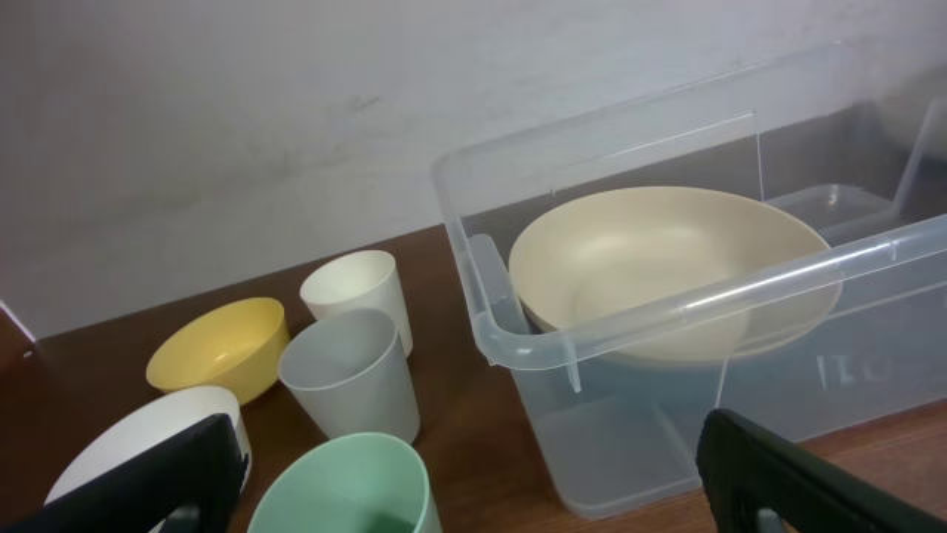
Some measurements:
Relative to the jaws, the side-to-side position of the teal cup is 5.9cm to the left.
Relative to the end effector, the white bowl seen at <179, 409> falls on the left.
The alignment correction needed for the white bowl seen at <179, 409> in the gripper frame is 22.2cm to the left and 18.0cm down.
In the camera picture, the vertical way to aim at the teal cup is down.
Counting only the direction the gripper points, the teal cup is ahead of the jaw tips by 9.1cm.
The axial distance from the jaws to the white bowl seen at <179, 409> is 20.2cm.
